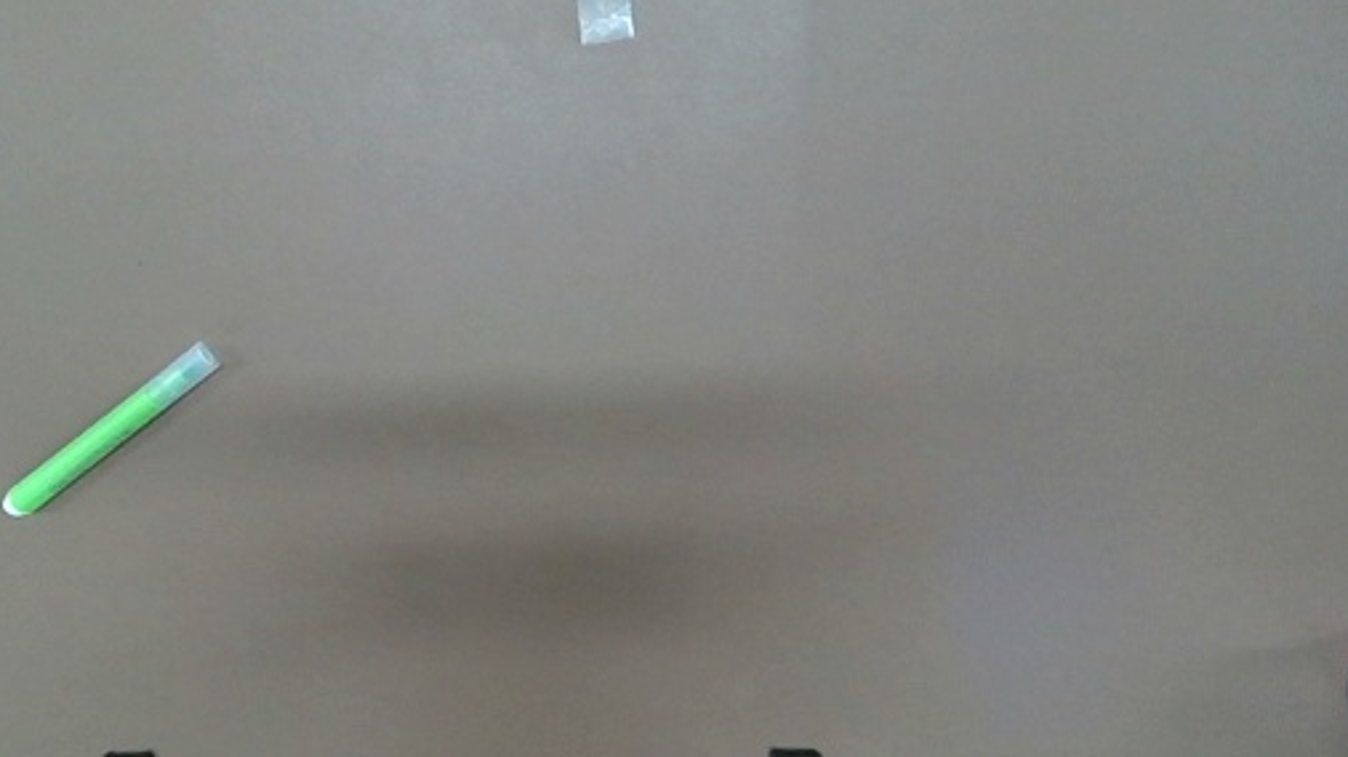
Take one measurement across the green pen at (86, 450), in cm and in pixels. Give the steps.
Physical size ≈ 13.4 cm
Edges: (6, 513), (212, 352)
Size in pixels = sqrt((212 - 6)^2 + (513 - 352)^2) = 261 px
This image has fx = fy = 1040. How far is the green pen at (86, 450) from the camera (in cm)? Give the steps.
Depth = focal length * physical size / size in pixels = 1040 * 13.4 / 261 = 53.4 cm
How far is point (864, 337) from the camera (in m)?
0.496
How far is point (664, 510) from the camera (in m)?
0.515
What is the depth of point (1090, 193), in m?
0.481
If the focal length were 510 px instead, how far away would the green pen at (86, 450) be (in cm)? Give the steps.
Depth = focal length * physical size / size in pixels = 510 * 13.4 / 261 = 26.2 cm
